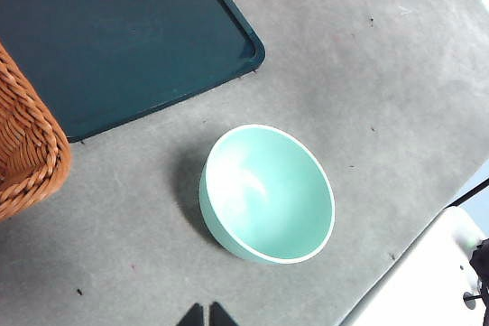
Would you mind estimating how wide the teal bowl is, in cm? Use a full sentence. Measured across, the teal bowl comes to 11.8 centimetres.
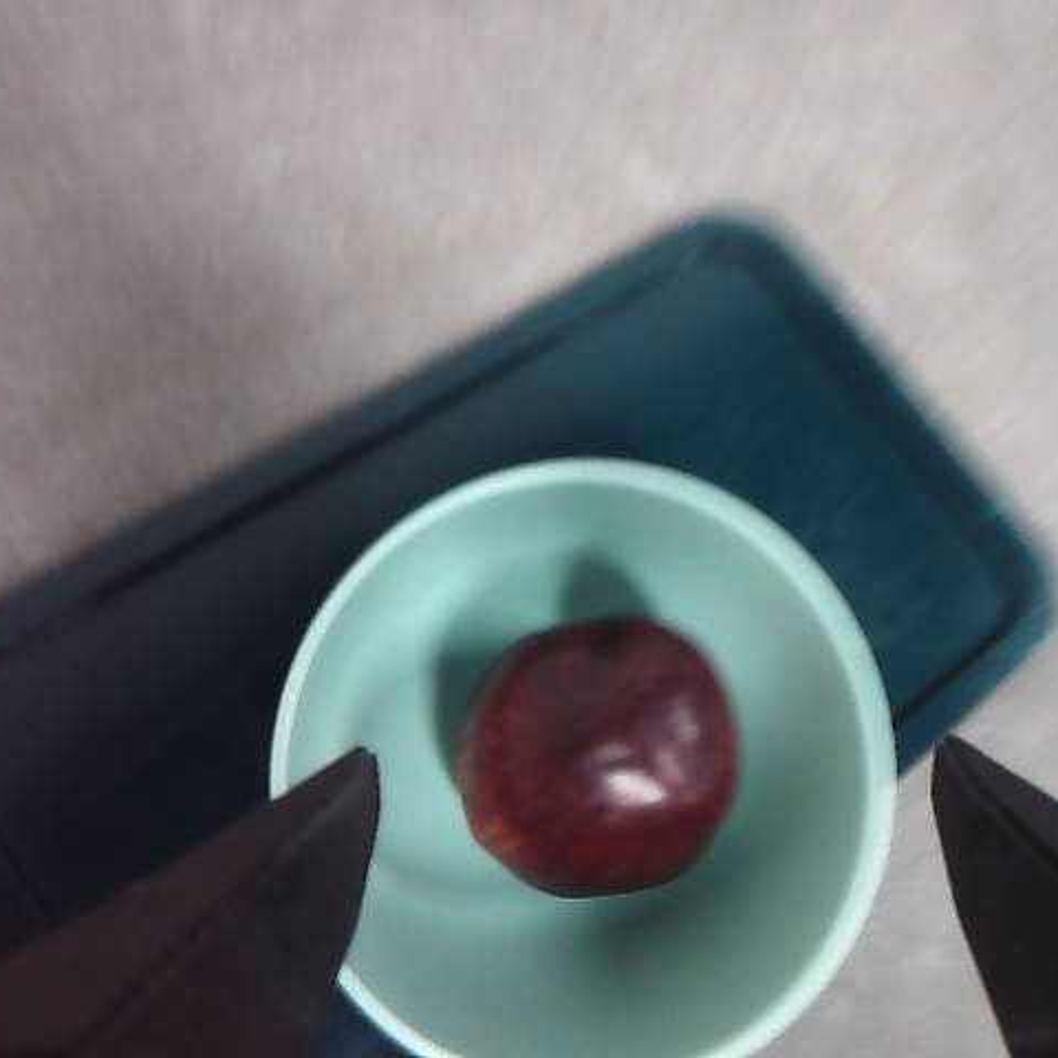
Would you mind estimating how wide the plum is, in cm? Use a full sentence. Measured across, the plum comes to 6.2 centimetres.
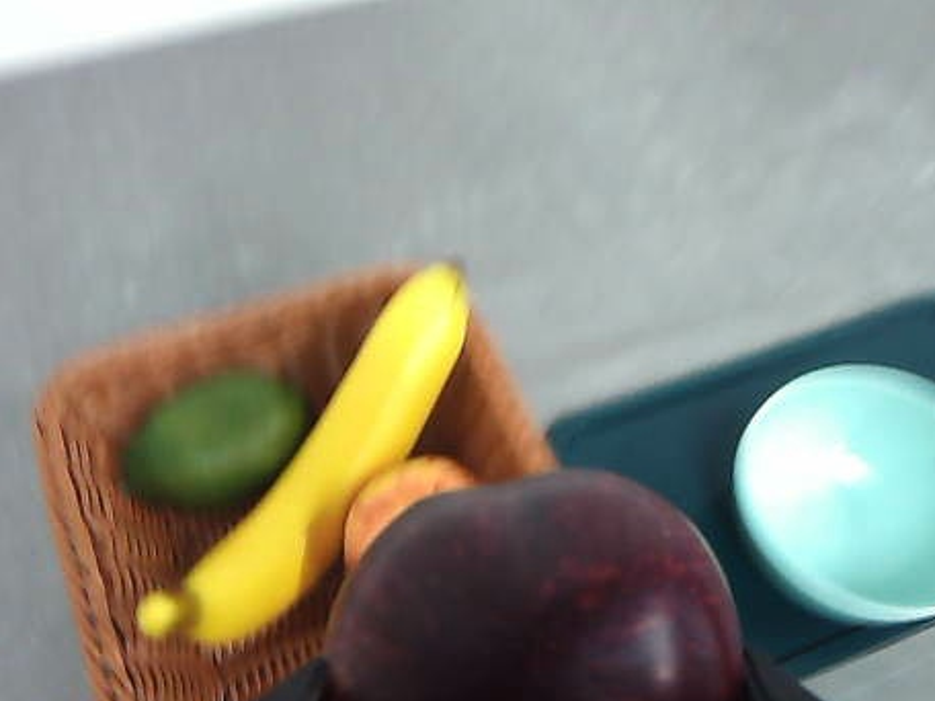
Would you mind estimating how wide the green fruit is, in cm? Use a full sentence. Measured across, the green fruit comes to 5.8 centimetres.
